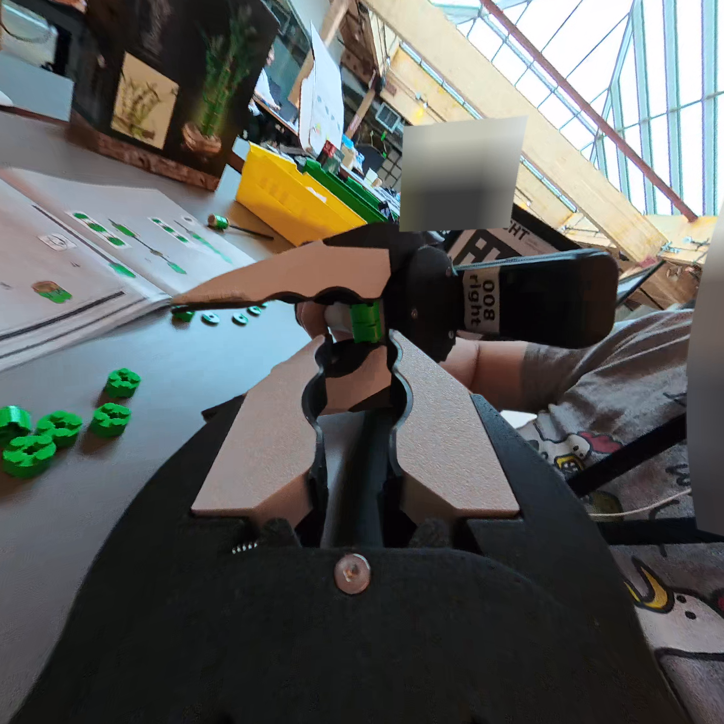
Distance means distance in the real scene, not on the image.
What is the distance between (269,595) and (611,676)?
1.90 inches

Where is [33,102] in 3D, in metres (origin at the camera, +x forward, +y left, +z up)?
(0.389, 0.420, 0.333)

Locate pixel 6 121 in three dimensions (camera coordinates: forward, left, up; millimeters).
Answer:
(320, 375, 253)

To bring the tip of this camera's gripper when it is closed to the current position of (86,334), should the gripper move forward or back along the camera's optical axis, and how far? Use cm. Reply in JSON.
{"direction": "forward", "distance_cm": 4.6}

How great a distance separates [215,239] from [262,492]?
1.447 ft

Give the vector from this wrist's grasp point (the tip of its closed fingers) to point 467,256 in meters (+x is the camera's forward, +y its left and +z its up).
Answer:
(0.555, -0.245, 0.231)

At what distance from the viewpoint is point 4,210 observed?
214 mm

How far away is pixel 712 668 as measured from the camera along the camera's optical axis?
162mm

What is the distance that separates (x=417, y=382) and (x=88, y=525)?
0.528 feet

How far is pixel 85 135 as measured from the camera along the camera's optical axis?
388mm

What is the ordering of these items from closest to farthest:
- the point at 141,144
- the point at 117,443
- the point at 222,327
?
the point at 117,443, the point at 222,327, the point at 141,144

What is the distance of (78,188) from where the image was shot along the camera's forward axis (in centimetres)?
30.7

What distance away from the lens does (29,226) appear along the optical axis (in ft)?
0.716

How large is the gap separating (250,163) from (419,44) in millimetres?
6662

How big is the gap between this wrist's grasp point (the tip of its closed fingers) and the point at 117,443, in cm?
14.8

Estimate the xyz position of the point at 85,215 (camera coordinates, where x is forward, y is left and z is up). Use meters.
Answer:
(0.281, 0.256, 0.135)

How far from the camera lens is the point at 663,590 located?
0.191 meters

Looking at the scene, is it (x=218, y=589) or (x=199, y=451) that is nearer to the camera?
(x=218, y=589)

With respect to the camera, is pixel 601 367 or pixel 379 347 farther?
pixel 601 367

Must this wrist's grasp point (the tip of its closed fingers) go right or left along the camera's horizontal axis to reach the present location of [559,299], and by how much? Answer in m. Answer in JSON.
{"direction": "right", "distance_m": 0.094}

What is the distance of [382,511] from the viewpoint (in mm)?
216

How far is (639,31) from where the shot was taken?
474.4cm

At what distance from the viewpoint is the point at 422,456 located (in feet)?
0.245

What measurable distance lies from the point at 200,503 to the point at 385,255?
134 mm

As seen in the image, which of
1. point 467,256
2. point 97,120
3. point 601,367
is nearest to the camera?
point 601,367

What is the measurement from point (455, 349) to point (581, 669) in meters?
0.389

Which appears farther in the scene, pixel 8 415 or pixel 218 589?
pixel 8 415
